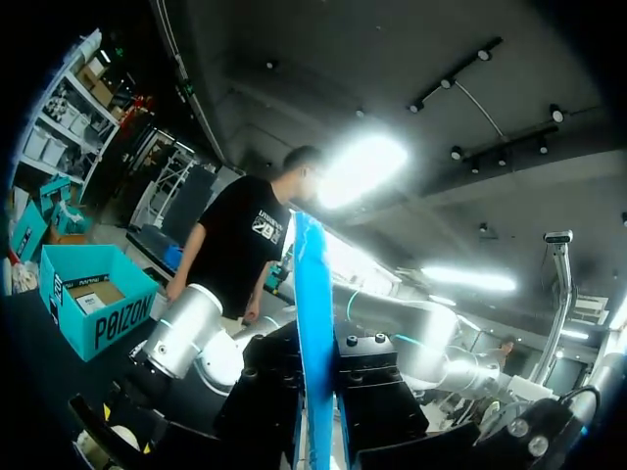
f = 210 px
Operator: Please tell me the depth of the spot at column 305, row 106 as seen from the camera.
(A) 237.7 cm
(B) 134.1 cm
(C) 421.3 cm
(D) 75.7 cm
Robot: A
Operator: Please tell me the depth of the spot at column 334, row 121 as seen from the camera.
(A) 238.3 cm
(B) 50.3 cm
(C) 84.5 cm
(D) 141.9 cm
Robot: A
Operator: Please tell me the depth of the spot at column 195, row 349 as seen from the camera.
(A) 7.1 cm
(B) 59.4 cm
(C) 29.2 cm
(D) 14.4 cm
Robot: C
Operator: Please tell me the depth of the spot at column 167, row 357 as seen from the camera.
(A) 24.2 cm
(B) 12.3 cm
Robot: A
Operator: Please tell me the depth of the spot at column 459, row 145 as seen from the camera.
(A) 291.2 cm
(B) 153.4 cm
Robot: B
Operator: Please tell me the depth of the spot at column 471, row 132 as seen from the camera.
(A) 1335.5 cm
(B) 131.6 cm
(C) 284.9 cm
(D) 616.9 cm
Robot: B
